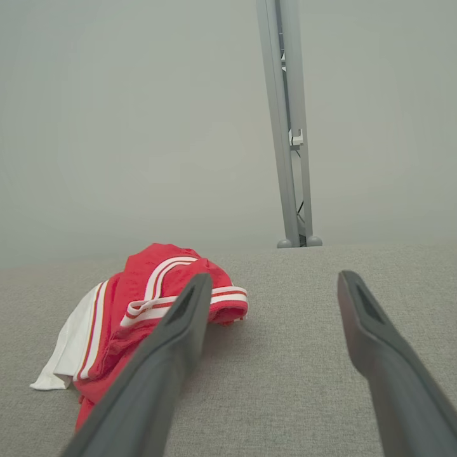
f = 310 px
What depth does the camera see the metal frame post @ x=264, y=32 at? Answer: 60.1 cm
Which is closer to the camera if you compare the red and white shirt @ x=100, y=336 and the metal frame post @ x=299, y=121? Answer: The red and white shirt
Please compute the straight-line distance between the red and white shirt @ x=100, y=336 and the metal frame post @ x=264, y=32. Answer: 61.6 cm
